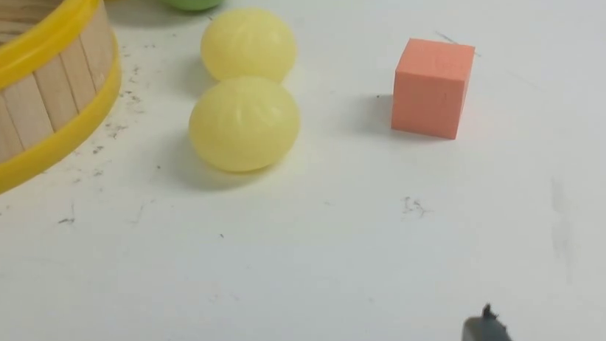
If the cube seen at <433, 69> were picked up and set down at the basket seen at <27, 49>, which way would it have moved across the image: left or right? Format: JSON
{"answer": "left"}
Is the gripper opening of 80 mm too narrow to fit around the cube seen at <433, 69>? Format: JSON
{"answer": false}
